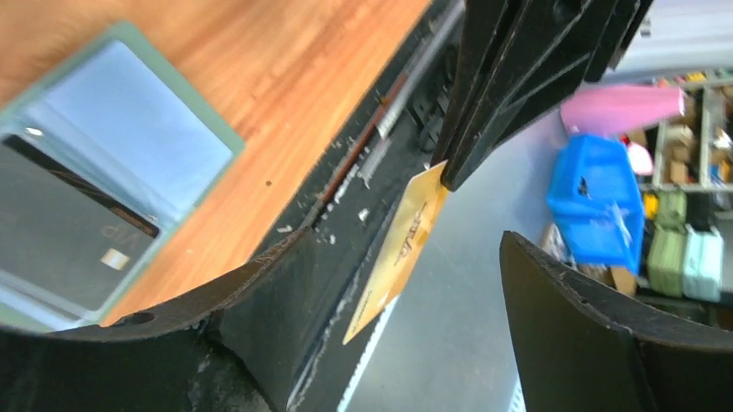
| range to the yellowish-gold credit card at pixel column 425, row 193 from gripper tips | 1.1 in |
